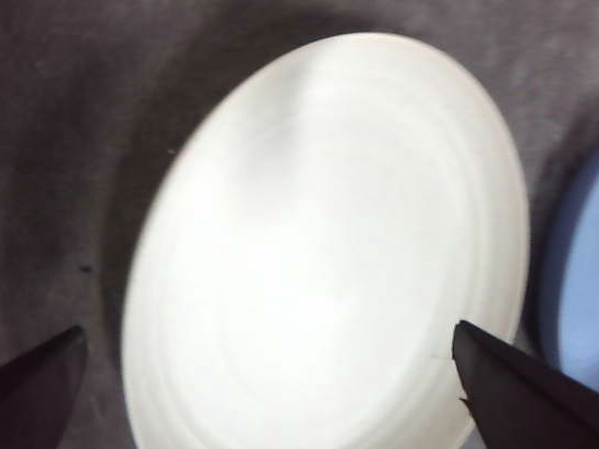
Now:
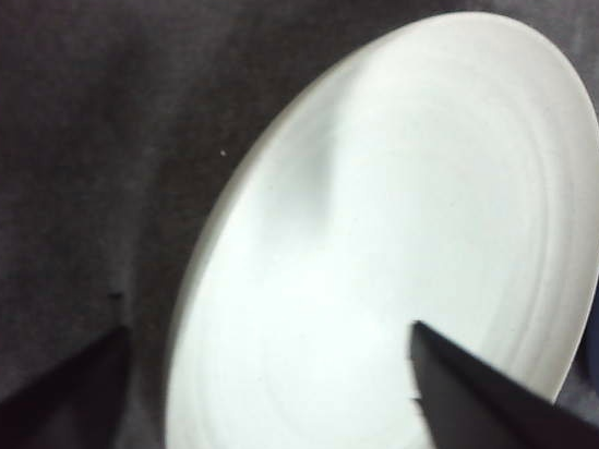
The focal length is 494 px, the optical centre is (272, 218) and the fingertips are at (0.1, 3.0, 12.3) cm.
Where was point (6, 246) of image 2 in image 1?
out of view
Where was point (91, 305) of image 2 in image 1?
[65, 277]
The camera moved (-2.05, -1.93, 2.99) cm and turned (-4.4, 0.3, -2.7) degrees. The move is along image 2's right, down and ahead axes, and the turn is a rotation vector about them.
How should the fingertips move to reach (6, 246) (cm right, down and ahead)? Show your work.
Same point in image 1: out of view, so can't triangulate
Depth ≈ 11.3 cm
Right of the camera = (x − centre x) × depth / focal length = (6 − 272) × 11.3 / 494 = -6.1 cm
Down from the camera = (y − centre y) × depth / focal length = (246 − 218) × 11.3 / 494 = 0.6 cm
Offset = (right, down, depth) − fingertips = (-6.1, 0.6, 11.3) − (0.1, 3.0, 12.3) = (-6.2, -2.4, -1.0) cm
Between the fingers? no
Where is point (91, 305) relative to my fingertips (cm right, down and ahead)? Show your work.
Same point in image 1: (65, 277)
Lens distortion: small
Corrected for the turn = (65, 277) rotated by (4.4, -0.3, 2.7) degrees = (61, 229)
Disparity in y = 229 − 305 = -76 px
Pixels from centre = 229 − 218 = 11 px
Depth = (focal length × move down − pixels from centre × move ahead) / disparity = (494 × (-1.93) − 11 × 2.99) / (-76) = (-953.42 − 32.89) / (-76) = -986.31 / (-76) = 13.0 cm
Right of the camera = (x − centre x) × depth / focal length = (91 − 272) × 13.0 / 494 = -4.8 cm
Down from the camera = (y − centre y) × depth / focal length = (305 − 218) × 13.0 / 494 = 2.3 cm
Offset = (right, down, depth) − fingertips = (-4.8, 2.3, 13.0) − (0.1, 3.0, 12.3) = (-4.9, -0.7, 0.7) cm
Between the fingers? maybe
